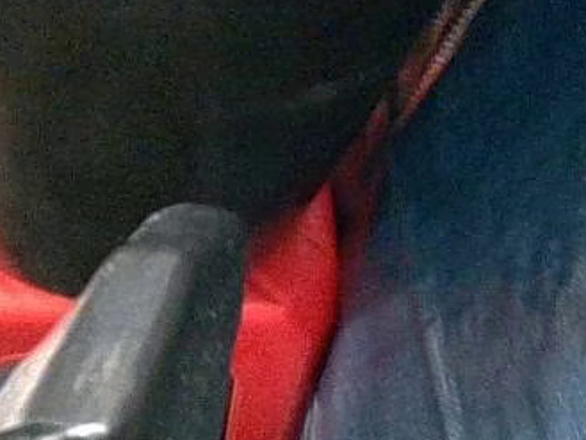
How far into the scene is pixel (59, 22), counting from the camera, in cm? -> 20.1 centimetres.
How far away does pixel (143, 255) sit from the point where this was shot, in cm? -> 7.6 centimetres.
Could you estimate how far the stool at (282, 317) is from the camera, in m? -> 0.443 metres.
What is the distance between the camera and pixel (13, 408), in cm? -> 6.0 centimetres.
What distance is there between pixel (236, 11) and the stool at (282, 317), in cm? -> 26.9 centimetres.
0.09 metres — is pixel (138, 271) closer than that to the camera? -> Yep.
